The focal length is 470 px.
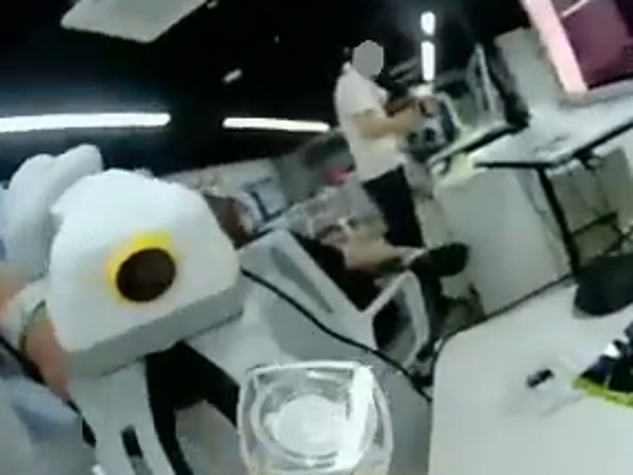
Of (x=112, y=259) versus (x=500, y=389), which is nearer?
(x=112, y=259)

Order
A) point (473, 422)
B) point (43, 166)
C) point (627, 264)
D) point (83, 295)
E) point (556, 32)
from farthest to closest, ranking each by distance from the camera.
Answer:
point (556, 32)
point (627, 264)
point (473, 422)
point (43, 166)
point (83, 295)

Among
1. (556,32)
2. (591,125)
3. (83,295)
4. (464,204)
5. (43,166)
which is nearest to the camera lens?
(83,295)

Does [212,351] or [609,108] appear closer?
[212,351]

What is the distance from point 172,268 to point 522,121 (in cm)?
143.4

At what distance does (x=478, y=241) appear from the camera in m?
1.698

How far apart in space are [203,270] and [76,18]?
8.911 feet

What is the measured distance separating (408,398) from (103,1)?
102.97 inches

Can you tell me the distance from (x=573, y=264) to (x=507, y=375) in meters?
1.324

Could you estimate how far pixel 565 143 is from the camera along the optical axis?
1.684 feet

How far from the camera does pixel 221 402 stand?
180 mm

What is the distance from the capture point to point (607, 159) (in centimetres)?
162.1

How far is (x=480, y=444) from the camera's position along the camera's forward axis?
275mm

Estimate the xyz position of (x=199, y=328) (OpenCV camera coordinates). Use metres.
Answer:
(-0.045, 0.035, 0.176)

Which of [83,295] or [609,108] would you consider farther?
[609,108]

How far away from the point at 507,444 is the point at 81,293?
10.17 inches

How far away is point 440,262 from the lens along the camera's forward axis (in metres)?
1.720

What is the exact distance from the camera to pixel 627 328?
0.971 ft

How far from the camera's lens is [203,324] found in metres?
0.176

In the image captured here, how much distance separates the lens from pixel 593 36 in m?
0.597

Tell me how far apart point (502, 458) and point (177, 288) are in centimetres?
22.1

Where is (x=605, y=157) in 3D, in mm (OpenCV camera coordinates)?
(1152, -348, 1622)

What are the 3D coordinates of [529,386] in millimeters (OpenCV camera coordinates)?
(157, 106, 308)
